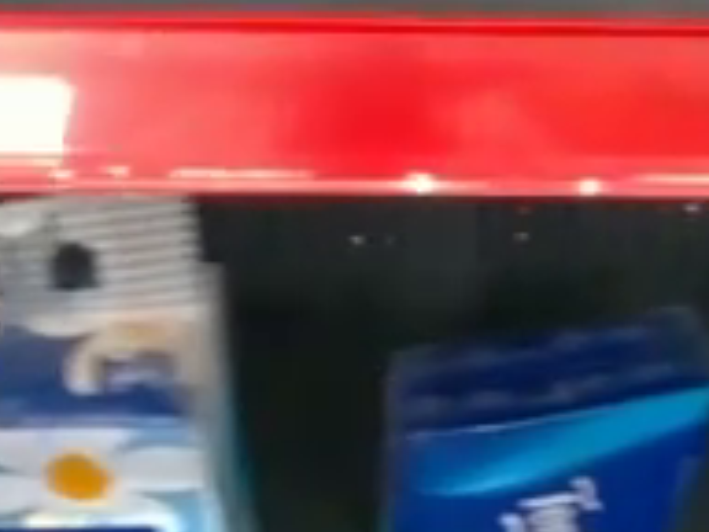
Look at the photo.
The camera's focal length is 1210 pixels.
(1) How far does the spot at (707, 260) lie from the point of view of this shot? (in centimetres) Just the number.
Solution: 72
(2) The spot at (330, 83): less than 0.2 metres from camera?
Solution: No.
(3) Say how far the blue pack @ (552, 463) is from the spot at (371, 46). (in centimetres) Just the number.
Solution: 31
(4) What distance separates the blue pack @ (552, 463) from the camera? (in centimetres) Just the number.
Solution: 54
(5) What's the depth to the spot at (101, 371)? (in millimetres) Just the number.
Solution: 468
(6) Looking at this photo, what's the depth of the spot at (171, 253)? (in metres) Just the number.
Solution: 0.48
